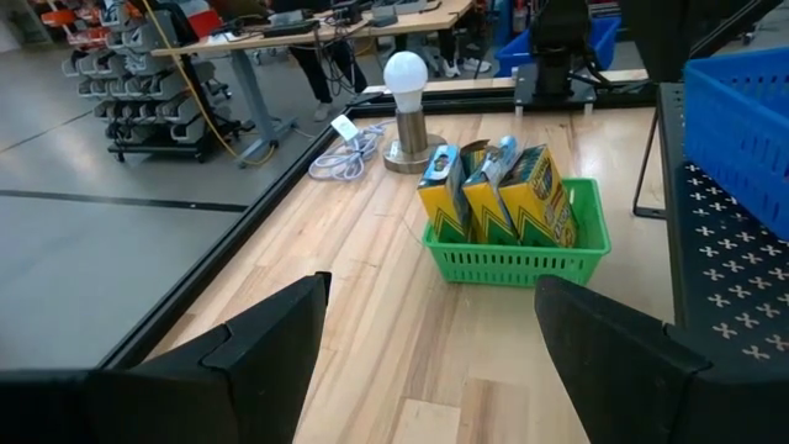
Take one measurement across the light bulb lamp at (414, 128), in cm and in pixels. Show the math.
Actual span ≈ 15.6 cm
Opposite edges: (414, 53), (414, 173)
Span in pixels = 173 - 53 = 120 px
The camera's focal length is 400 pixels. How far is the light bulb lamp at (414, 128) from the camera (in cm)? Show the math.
Distance from the camera = focal length × actual span / span in pixels = 400 × 15.6 / 120 = 52.0 cm
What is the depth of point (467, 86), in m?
0.795
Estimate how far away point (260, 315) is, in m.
0.080
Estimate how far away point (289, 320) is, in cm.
8.0
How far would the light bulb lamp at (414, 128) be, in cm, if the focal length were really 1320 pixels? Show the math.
Distance from the camera = focal length × actual span / span in pixels = 1320 × 15.6 / 120 = 171.6 cm
